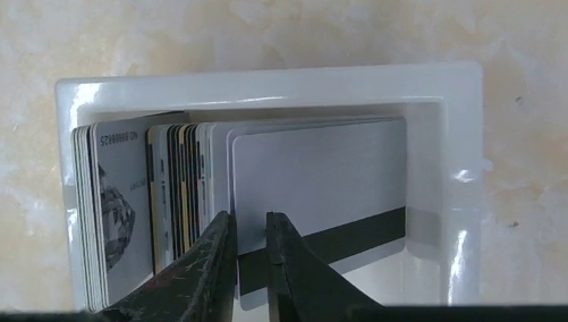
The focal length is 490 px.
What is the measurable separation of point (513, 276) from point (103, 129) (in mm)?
175

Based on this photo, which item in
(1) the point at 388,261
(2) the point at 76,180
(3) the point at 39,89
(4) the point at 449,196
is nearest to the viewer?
(2) the point at 76,180

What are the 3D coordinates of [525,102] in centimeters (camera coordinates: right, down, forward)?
(9.8, -2.4, 20.1)

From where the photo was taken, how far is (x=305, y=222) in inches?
6.33

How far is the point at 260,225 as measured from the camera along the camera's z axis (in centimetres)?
15.0

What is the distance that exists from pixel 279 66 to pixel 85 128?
0.324ft

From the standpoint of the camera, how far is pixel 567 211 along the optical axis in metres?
0.204

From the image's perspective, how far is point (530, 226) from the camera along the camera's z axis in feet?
0.679

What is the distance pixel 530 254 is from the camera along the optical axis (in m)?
0.208

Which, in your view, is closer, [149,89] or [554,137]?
[149,89]

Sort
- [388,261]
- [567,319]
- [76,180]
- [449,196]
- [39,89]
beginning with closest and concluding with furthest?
[567,319]
[76,180]
[449,196]
[388,261]
[39,89]

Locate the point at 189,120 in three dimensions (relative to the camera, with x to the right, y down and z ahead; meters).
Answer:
(-0.031, -0.013, 0.163)

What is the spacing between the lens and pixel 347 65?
0.678 feet

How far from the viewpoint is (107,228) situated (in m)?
0.140

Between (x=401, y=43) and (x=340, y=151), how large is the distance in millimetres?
68

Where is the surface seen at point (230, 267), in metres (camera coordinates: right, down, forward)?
(-0.013, 0.026, 0.123)

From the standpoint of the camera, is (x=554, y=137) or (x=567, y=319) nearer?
(x=567, y=319)

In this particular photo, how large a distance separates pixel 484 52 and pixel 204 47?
0.383 ft

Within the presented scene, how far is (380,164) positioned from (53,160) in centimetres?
15.3

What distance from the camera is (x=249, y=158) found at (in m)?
0.146

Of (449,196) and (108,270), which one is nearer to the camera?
(108,270)

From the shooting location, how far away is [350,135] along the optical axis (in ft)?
0.536

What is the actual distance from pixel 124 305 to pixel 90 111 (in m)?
0.077
